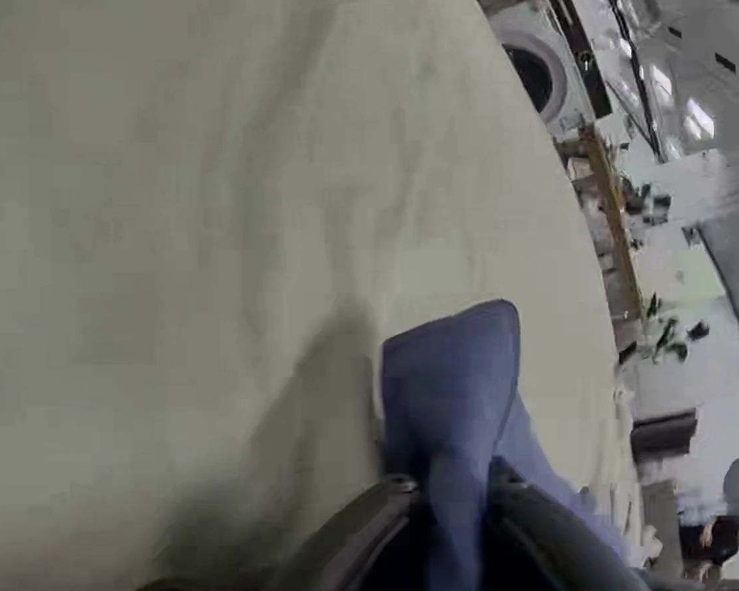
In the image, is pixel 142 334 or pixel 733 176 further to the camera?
pixel 733 176

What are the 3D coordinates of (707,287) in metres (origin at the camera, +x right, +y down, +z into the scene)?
(4.573, -0.112, 3.713)

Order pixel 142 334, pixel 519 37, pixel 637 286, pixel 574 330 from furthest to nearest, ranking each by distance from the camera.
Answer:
pixel 637 286
pixel 519 37
pixel 574 330
pixel 142 334

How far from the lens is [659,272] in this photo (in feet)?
14.351

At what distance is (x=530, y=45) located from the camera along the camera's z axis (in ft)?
3.717

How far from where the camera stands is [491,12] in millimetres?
1102

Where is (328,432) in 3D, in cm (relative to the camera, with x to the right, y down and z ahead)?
(-1.3, 4.0, 10.8)

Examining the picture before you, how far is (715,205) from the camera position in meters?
4.781

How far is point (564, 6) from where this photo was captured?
0.970m

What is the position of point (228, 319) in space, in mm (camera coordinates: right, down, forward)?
(-36, 6, 94)

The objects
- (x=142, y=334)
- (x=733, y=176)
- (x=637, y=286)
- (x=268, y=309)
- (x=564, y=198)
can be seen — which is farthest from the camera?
(x=733, y=176)

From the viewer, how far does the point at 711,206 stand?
15.847 feet

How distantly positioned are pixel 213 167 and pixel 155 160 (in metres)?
0.018

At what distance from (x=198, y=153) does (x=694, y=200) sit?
7791 millimetres

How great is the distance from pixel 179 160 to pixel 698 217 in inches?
317.76

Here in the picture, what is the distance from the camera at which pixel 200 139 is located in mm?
94

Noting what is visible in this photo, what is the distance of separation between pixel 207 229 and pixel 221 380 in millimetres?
38

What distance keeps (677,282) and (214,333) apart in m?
5.891

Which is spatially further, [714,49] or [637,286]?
[714,49]

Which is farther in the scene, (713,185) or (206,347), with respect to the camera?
(713,185)

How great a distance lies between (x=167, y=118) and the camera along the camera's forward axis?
0.086 metres

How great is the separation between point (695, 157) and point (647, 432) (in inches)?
202.88

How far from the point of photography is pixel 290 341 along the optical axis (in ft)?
0.357
